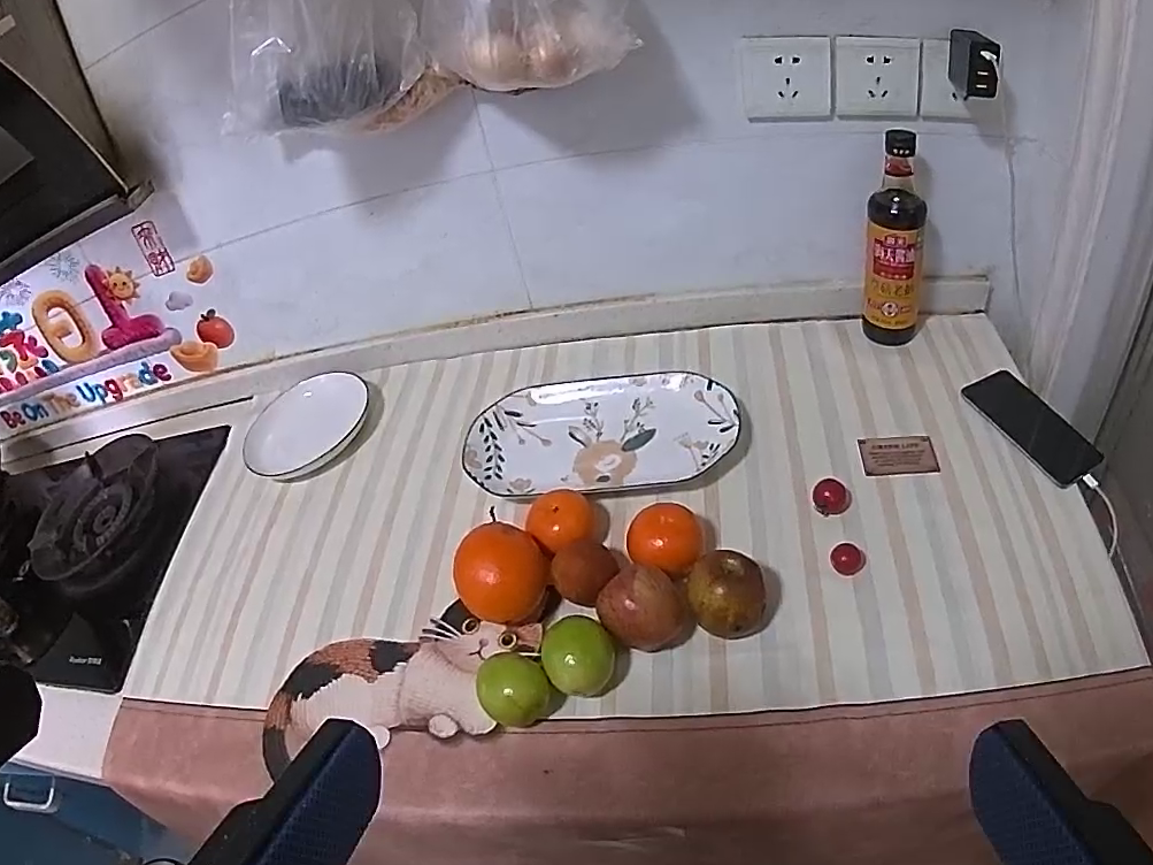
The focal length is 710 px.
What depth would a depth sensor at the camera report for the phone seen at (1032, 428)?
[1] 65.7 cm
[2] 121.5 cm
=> [1]
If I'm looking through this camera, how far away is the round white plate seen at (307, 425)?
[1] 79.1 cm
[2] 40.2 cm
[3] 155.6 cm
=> [1]
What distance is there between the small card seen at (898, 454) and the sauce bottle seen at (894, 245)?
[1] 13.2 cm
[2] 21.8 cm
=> [2]
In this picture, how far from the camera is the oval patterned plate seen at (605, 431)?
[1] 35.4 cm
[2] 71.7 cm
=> [2]
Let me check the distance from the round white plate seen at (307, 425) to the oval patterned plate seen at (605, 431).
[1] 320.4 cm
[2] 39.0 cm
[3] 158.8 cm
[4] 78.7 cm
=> [2]
